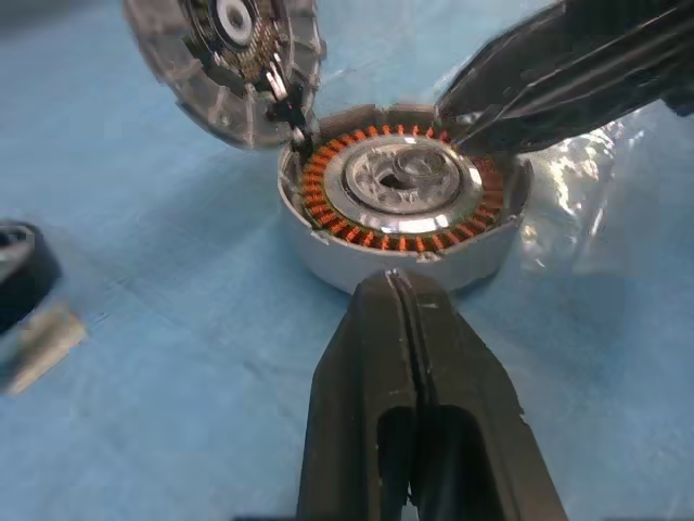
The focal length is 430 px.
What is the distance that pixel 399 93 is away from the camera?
0.851ft

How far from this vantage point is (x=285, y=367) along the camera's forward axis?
5.60 inches

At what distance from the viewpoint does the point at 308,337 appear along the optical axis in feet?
0.494

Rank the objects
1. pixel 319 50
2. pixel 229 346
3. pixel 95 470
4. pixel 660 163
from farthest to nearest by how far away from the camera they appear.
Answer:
pixel 660 163, pixel 319 50, pixel 229 346, pixel 95 470

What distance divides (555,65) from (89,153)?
223 mm

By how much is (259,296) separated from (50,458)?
0.263ft

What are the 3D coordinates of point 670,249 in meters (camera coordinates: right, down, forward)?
(0.135, -0.005, 0.176)

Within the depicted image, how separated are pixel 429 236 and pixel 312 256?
0.132 feet

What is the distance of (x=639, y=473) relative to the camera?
0.121 m

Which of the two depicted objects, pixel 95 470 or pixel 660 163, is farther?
pixel 660 163

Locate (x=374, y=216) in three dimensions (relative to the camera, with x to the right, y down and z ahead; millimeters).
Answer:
(10, -15, 150)

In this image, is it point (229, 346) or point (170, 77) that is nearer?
point (170, 77)

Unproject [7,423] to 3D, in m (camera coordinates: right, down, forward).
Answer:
(-0.106, 0.051, 0.132)

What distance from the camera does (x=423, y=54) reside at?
292 mm

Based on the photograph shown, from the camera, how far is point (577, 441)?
0.418 feet

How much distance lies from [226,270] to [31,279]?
6.4 centimetres

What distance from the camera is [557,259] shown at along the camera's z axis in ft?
0.566

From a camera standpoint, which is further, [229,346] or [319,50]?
[319,50]

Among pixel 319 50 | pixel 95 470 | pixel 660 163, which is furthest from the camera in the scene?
pixel 660 163

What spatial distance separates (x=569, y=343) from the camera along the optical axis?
14.9 cm

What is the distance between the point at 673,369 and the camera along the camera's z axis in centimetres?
14.2

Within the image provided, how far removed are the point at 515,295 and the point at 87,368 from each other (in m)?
0.155

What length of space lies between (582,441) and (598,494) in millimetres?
14
